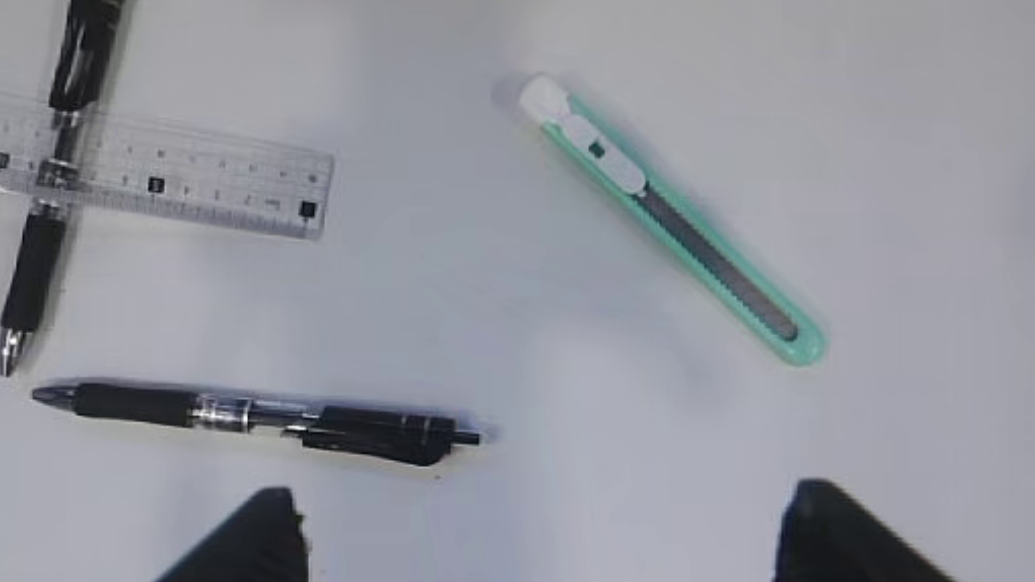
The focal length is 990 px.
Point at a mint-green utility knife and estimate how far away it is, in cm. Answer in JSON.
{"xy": [565, 118], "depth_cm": 32.1}
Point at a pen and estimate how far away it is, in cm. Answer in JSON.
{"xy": [410, 439], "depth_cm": 31.8}
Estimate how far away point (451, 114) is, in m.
0.336
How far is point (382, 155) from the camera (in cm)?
33.6
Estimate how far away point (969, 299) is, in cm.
32.3
